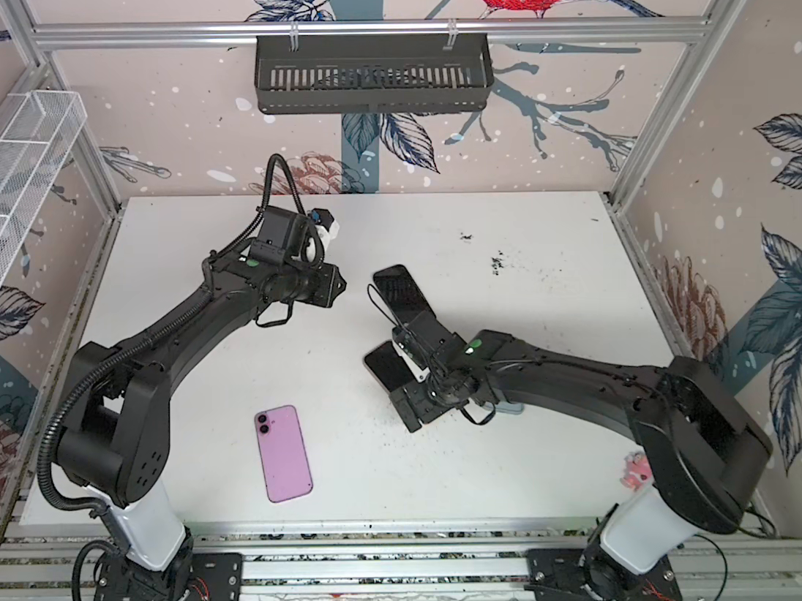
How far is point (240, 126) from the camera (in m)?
1.128
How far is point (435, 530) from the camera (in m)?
0.814
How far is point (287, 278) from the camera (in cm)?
69.6
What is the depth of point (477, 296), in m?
1.068
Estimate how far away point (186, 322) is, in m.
0.548
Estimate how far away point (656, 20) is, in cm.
94.3
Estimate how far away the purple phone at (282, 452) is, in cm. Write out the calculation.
True size ~ 15.2 cm
Edges: (272, 404), (291, 499)
Apparent size = sqrt((291 - 272)**2 + (499 - 404)**2) = 97 px
Focal length ~ 530 px
Depth = focal length * true size / apparent size = 530 * 15.2 / 97 = 83.1 cm
